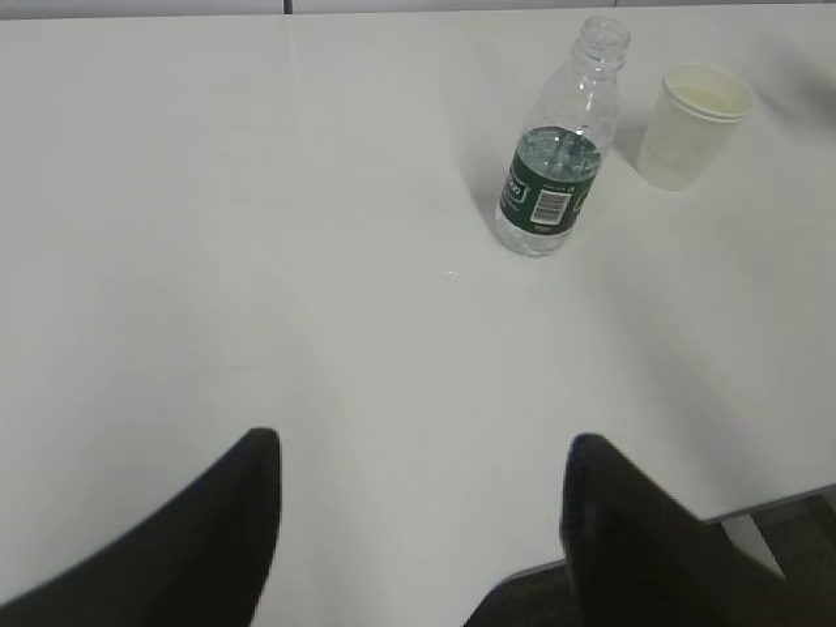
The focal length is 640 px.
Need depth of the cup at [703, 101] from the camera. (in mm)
approx. 483 mm

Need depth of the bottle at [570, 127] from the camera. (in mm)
approx. 381 mm

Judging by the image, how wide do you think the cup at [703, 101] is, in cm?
approx. 5.3 cm

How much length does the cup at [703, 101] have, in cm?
approx. 9.5 cm

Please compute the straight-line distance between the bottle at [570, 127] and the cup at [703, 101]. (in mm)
approx. 166 mm

